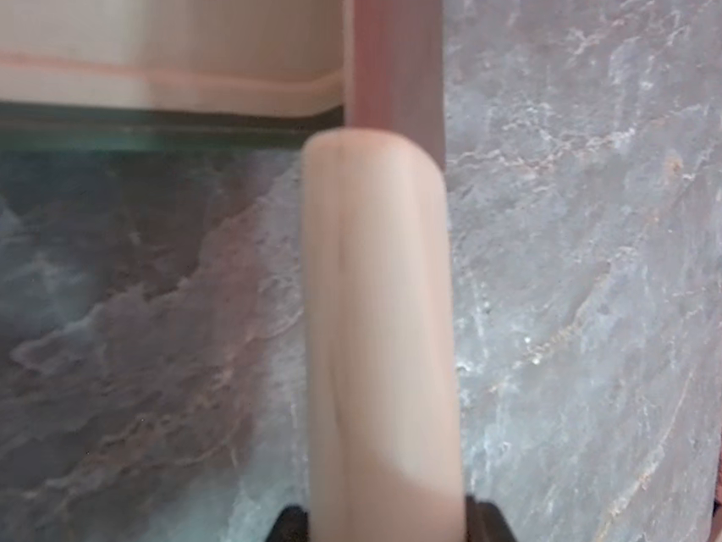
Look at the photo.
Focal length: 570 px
From the look of it, the spot at 10,533 is 91mm from the camera.
From the look of it, the spot at 673,412 is 318mm from the camera.
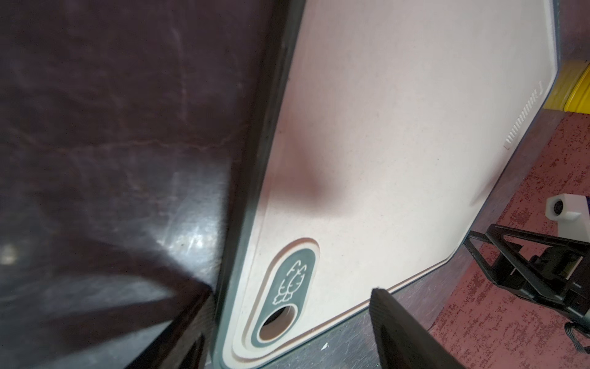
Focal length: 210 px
From the look of it, the spot at 361,352 is 289mm from the camera.
From the look of it, the spot at 452,132 is 146mm from the camera.
